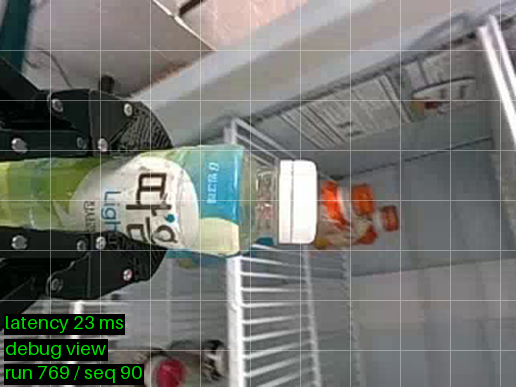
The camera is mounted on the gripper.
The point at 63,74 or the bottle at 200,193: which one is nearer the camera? bottle at 200,193
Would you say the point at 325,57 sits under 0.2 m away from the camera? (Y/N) N
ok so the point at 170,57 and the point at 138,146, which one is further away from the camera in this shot point at 170,57
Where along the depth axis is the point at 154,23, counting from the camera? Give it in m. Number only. 1.246
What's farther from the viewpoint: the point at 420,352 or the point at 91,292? point at 420,352
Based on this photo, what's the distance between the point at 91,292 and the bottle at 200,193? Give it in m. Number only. 0.054
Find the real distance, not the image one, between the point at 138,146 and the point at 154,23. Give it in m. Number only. 1.270
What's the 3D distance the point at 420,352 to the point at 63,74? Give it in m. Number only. 1.608
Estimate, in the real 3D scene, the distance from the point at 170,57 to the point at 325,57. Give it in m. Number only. 1.191
